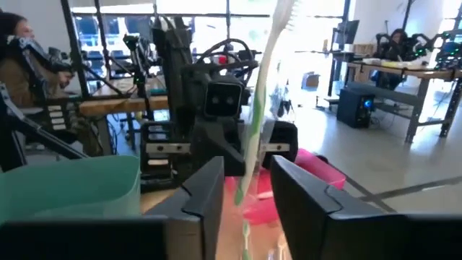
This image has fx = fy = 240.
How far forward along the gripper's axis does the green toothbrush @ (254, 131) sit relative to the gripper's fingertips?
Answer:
6.6 cm
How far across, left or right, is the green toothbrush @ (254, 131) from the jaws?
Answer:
0.7 cm to the right
